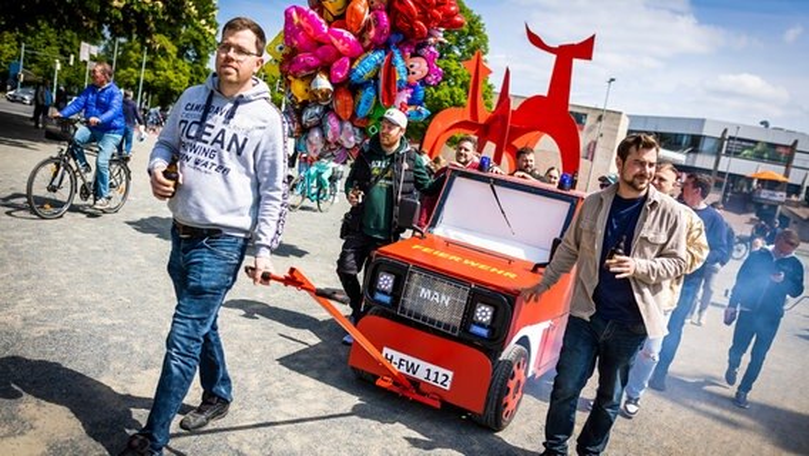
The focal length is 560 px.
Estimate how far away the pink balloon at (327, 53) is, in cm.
682.0
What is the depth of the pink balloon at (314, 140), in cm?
733.2
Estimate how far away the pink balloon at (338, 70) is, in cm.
681.2
